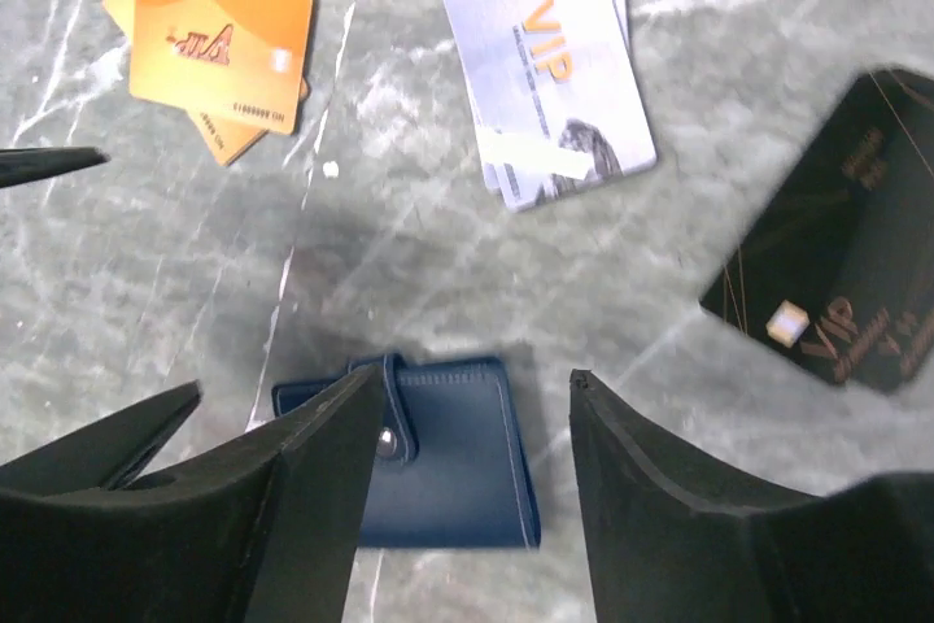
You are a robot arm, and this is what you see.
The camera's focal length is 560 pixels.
(1) how far is the black card at x=841, y=286 in front of gripper along the direction its pointing
Measure in centimeters. No need to be exact. Just the number.
Solution: 4
(2) Is the separation between the wallet at x=450, y=499 and the tool tip below 20 centimeters? (Y/N)
Solution: Y
(3) Lateral offset direction of the thin orange-gold card at x=218, y=48 relative to the TCP: left or right?
Solution: left
(4) how far ahead along the gripper direction is the thin orange-gold card at x=218, y=48
Measure in centimeters. No need to be exact. Just the number.
Solution: 15
